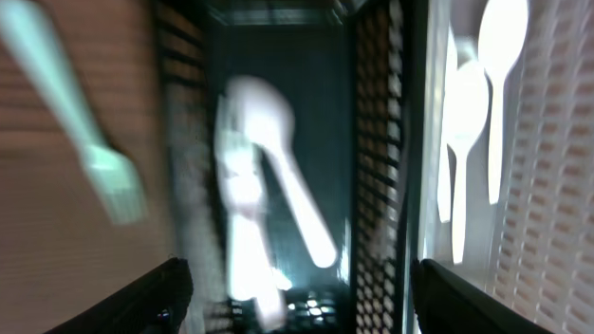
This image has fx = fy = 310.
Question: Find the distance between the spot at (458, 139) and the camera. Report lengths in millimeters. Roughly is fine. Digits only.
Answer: 247

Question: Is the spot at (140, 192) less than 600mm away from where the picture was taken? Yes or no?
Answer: yes

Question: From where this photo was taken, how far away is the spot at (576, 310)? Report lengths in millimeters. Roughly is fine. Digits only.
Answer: 208

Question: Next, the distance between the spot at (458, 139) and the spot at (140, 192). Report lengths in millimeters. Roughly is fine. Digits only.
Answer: 250

